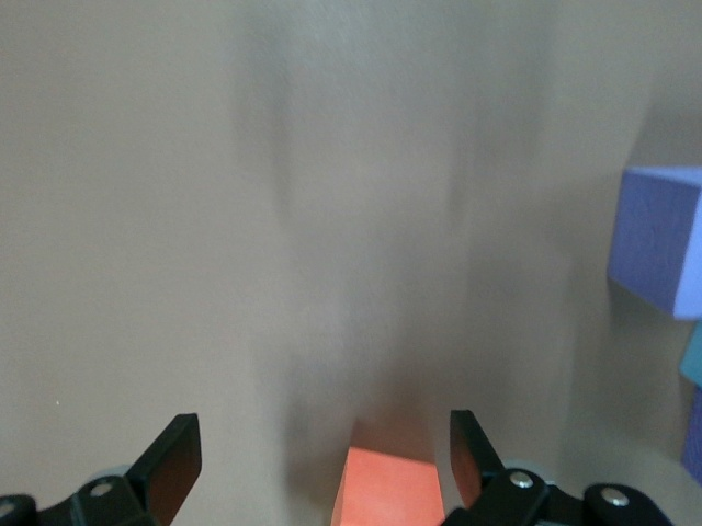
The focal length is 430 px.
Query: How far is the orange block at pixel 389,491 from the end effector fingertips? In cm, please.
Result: Approximately 12.2 centimetres.
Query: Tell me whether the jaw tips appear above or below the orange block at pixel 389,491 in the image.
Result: Above.
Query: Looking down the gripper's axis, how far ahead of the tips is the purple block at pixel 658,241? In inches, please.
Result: Approximately 1.4 inches.
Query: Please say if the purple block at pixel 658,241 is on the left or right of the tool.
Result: Right.
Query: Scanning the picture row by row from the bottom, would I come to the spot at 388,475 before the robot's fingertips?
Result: Yes.
